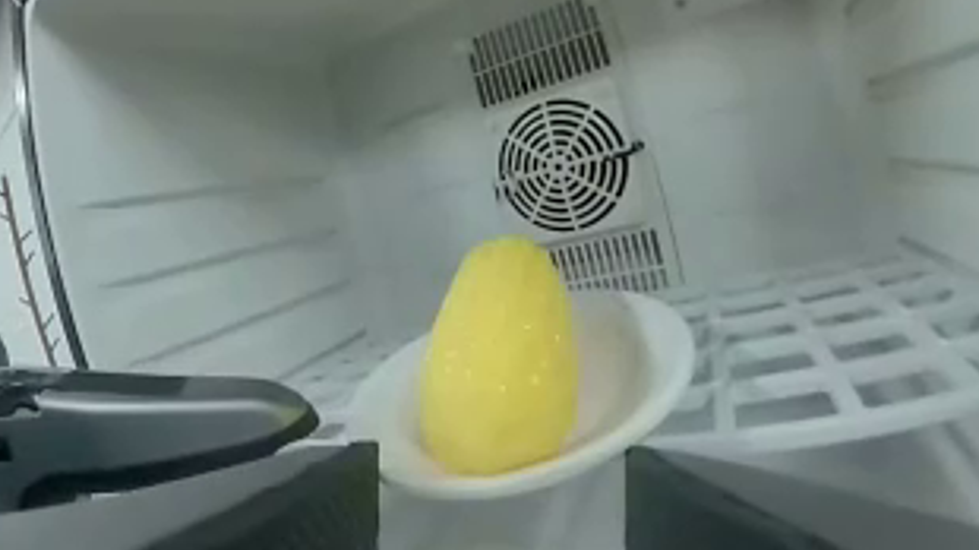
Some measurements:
Input: How wide is the round fan grille located at column 560, row 165 where the fingers would close on it? A rough figure will do.
Output: 82 millimeters
Input: How far is the round fan grille located at column 560, row 165 from where the picture was taken? A rough figure will do.
Output: 283 millimeters
